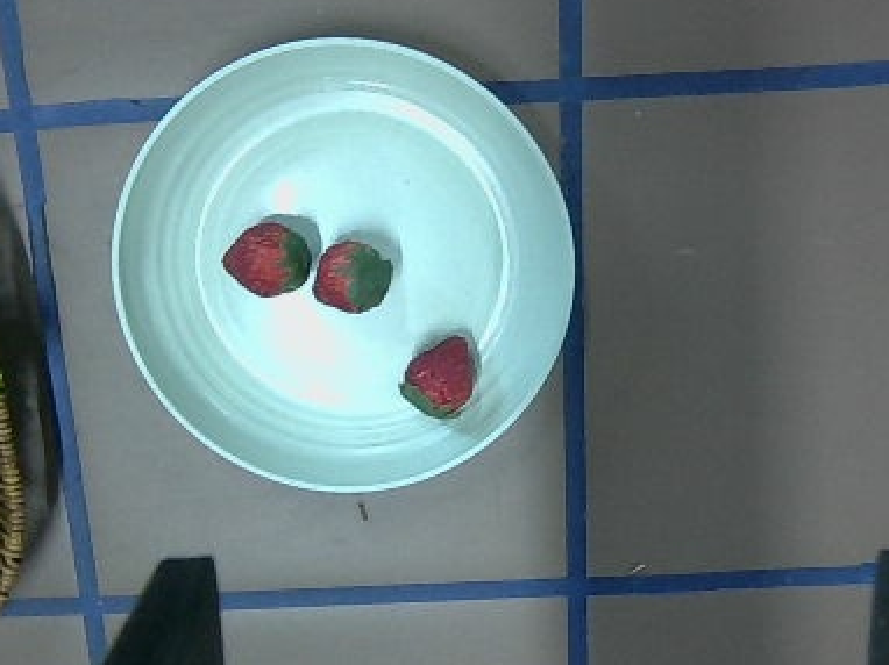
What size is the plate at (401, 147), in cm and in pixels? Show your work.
True span ≈ 19.7 cm
Edge pixels: (112, 266), (575, 266)
Apparent span = 575 − 112 = 463 px
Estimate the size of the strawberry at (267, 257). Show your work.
True span ≈ 3.2 cm
Edge pixels: (243, 233), (297, 287)
Apparent span = √((297 − 243)² + (287 − 233)²) = 76 px
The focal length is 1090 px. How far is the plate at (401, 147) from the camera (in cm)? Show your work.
Distance from the camera = focal length × true span ÷ apparent span = 1090 × 19.7 ÷ 463 = 46.4 cm
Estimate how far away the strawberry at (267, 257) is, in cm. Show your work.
Distance from the camera = focal length × true span ÷ apparent span = 1090 × 3.2 ÷ 76 = 45.9 cm
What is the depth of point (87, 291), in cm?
49.3
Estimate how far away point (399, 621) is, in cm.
53.4
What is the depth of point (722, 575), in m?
0.525
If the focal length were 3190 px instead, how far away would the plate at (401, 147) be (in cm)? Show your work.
Distance from the camera = focal length × true span ÷ apparent span = 3190 × 19.7 ÷ 463 = 135.7 cm
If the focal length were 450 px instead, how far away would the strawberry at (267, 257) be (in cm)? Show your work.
Distance from the camera = focal length × true span ÷ apparent span = 450 × 3.2 ÷ 76 = 18.9 cm
